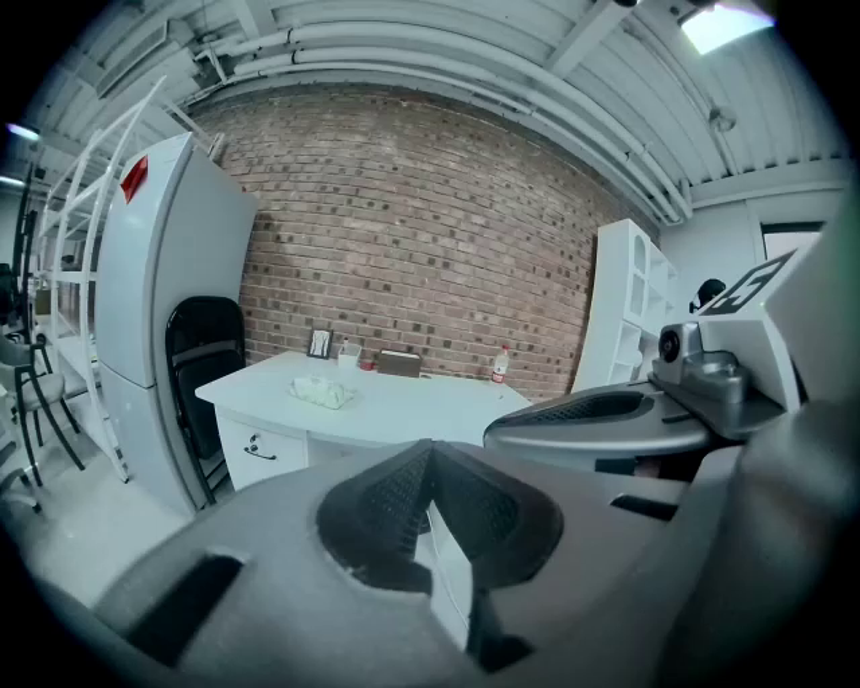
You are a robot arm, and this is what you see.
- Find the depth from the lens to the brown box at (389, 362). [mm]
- 915 millimetres
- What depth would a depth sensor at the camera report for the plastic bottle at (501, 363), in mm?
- 975 millimetres
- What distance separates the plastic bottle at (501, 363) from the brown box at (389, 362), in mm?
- 549 millimetres
